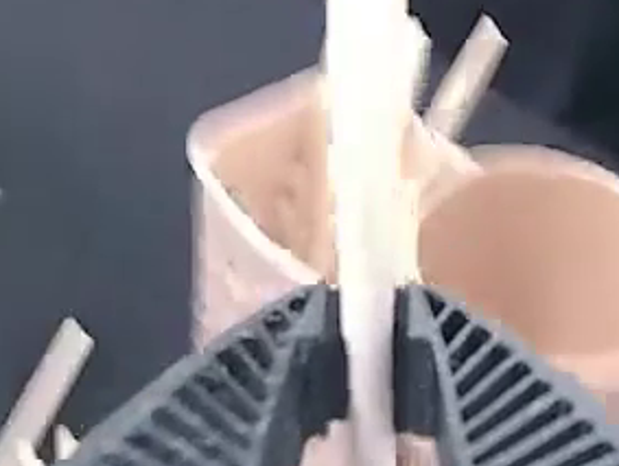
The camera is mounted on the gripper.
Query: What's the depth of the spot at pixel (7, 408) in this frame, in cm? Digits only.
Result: 39.9
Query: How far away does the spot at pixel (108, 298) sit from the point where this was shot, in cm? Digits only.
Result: 43.4
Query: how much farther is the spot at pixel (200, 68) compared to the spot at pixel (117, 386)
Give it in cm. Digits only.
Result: 12.9
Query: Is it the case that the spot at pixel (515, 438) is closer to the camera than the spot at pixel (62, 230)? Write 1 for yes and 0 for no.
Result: 1
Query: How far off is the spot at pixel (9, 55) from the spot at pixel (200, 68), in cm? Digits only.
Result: 9.6
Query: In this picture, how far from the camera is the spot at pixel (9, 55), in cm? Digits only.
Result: 53.1
